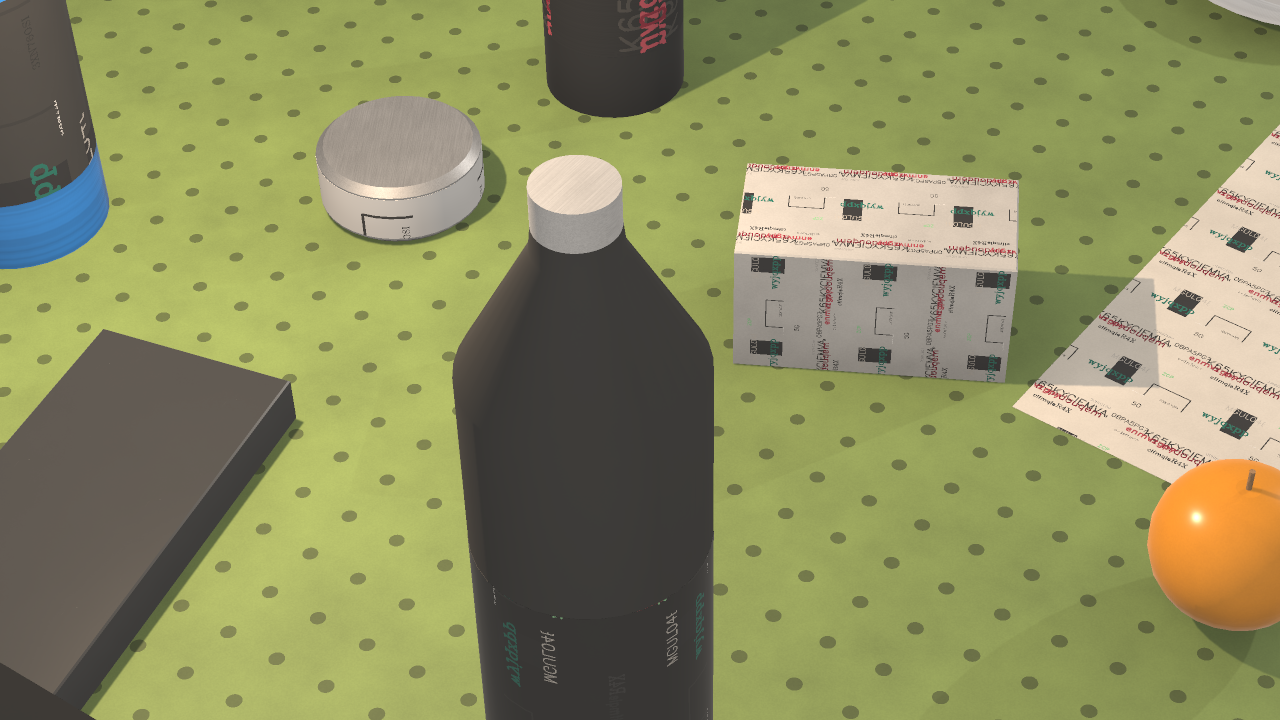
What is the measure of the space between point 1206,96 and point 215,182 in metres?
0.535

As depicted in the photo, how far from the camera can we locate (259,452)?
1.086 meters

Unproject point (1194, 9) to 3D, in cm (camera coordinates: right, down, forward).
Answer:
(31.5, -19.9, 134.7)

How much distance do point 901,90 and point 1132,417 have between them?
0.273m

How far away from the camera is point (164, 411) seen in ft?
3.556

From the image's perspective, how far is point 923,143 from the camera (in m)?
1.261

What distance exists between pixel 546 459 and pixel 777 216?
369 millimetres

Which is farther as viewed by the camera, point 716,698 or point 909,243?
point 909,243

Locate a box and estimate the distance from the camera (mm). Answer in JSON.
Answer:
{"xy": [875, 272], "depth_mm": 1086}

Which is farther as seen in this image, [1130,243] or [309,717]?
[1130,243]

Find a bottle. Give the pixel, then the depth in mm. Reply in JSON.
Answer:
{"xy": [588, 471], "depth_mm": 767}

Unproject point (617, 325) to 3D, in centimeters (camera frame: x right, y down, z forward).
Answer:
(-0.7, -1.1, 75.5)

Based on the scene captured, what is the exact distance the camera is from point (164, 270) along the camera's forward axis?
119.6 cm

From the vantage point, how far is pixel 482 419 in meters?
0.774

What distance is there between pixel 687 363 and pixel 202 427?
369 millimetres

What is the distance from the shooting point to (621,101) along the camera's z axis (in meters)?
1.275

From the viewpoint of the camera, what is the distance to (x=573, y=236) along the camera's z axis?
737 mm

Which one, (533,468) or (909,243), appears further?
(909,243)

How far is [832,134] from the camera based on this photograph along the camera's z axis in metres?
1.268
